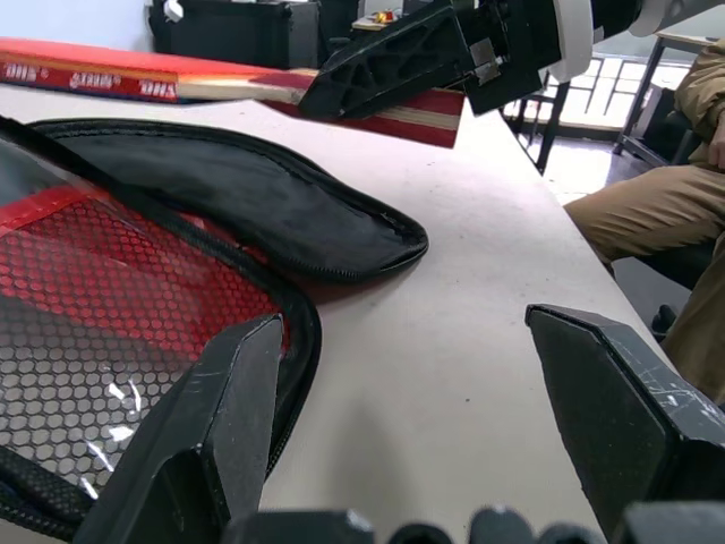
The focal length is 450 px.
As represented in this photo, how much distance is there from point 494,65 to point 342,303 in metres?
0.121

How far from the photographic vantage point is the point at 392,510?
0.136 metres

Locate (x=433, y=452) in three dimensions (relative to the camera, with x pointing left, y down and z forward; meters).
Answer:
(-0.025, 0.062, 0.155)

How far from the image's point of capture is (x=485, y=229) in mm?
305

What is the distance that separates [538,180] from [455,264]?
0.178m

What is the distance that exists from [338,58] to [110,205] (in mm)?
112

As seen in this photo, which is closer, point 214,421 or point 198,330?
point 214,421

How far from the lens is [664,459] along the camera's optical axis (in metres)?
0.060

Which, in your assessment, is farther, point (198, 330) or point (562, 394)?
point (198, 330)

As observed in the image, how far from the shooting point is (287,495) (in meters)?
0.136

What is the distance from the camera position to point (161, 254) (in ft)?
0.608

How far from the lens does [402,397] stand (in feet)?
0.574

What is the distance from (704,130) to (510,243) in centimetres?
92.8

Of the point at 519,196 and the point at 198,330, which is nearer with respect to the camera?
the point at 198,330

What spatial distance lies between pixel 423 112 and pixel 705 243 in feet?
3.184

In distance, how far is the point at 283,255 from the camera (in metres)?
0.212

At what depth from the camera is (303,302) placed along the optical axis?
0.193 meters

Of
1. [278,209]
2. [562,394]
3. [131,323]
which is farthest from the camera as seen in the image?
[278,209]

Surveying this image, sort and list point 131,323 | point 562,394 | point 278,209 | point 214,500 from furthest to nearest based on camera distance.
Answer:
point 278,209 > point 131,323 > point 562,394 > point 214,500

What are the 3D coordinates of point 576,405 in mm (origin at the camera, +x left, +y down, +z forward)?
(-40, 24, 83)

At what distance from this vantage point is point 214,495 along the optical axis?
0.061 m

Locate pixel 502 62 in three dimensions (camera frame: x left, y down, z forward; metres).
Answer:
(-0.051, -0.077, 0.161)
